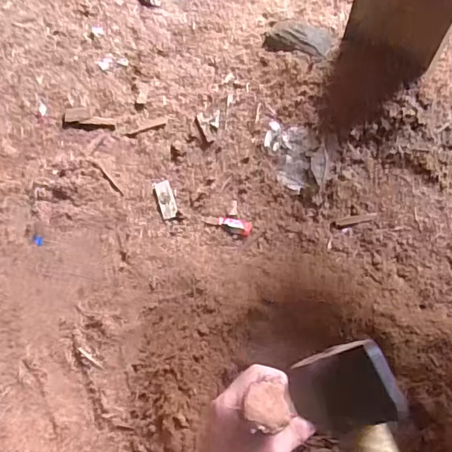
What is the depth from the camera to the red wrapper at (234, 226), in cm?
68.7
